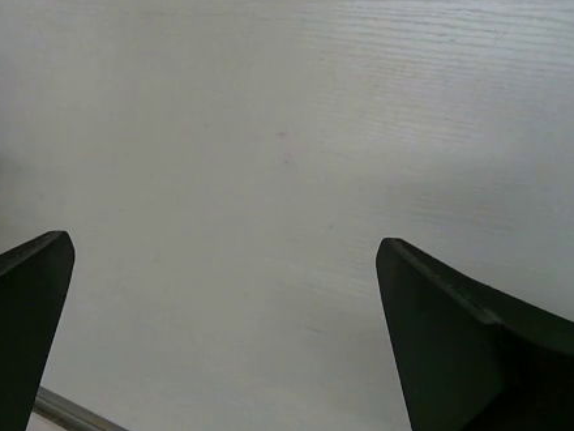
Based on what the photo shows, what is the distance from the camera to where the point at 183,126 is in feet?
1.382

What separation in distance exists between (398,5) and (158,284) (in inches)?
11.71

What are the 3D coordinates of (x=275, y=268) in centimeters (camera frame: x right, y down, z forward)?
(-0.9, 4.1, 40.3)

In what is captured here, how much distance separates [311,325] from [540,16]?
25.8 cm

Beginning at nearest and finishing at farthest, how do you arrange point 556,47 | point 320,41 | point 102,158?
point 556,47
point 320,41
point 102,158

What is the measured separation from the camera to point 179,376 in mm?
455

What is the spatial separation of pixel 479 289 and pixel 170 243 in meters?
0.363

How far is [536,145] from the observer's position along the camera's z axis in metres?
0.323

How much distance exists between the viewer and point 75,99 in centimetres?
46.6

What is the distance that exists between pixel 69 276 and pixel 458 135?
0.876 feet

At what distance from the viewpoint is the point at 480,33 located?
0.327 metres

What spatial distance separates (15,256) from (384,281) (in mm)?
98

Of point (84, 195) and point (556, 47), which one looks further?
point (84, 195)

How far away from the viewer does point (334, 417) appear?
0.398m

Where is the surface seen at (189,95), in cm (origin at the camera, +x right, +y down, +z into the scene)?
(-8.1, -9.9, 41.6)

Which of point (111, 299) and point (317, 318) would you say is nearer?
point (317, 318)

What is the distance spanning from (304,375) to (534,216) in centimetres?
20.1

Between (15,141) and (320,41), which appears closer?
(320,41)

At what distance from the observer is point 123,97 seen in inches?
17.45

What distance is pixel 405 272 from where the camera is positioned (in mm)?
130

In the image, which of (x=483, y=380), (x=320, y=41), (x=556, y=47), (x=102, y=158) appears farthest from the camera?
(x=102, y=158)

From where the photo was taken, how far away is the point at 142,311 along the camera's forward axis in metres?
0.463

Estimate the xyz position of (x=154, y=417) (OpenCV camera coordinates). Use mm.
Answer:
(-123, 187, 472)
